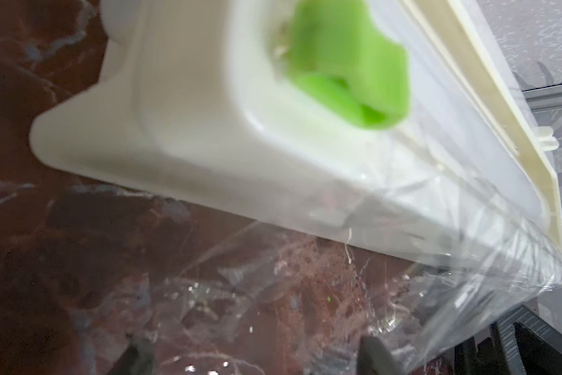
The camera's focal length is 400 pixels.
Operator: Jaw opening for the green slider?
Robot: 0.5 inches
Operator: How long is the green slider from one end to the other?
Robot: 0.9 inches
